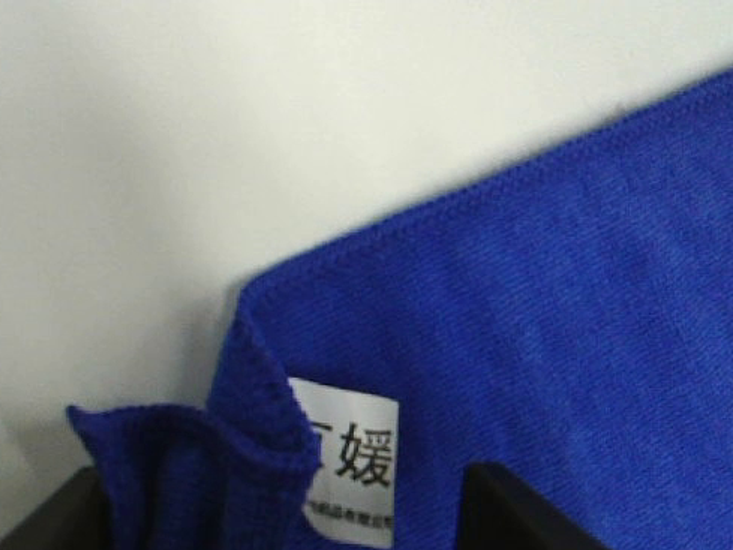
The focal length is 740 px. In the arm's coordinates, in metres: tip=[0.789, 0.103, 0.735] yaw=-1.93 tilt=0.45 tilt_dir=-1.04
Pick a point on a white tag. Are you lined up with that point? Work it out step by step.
White tag: pixel (353, 465)
Going straight down, the gripper lands at: (281, 517)
Gap right in the image: about 0.013 m
Gap up in the image: about 0.008 m
Image right, in the arm's axes = (cos(yaw), sin(yaw)) = (cos(-1.93), sin(-1.93)) = (-0.352, -0.936)
Image up, in the arm's axes = (-sin(yaw), cos(yaw)) = (0.936, -0.352)
Move = gap right * image right + gap up * image up = 0.013 * (-0.352, -0.936) + 0.008 * (0.936, -0.352) = (0.003, -0.015) m
Target = tip + move = (0.789, 0.103) + (0.003, -0.015) = (0.792, 0.088) m
Distance to move = sqrt(0.003^2 + (-0.015)^2) = 0.015 m
Lined up (within 0.02 m)? 0.015 < 0.02, so yes
